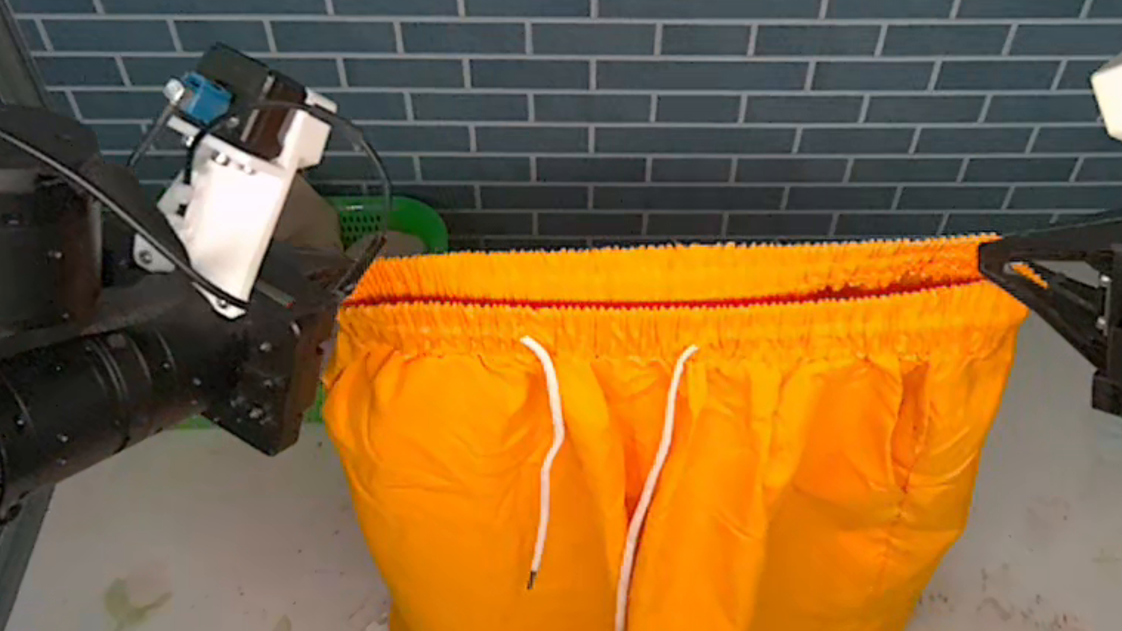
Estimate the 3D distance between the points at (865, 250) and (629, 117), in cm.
66.5
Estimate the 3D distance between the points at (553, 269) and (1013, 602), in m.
0.665
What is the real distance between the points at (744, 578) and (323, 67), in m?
0.724
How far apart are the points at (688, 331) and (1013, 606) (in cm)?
61.0
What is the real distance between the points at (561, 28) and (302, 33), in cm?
25.8
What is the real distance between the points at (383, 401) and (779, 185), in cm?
76.1
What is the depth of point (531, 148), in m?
1.158
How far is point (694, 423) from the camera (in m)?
0.541
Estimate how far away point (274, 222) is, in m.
0.411
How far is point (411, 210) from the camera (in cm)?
117.7
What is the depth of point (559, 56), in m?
1.071
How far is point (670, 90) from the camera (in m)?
1.125
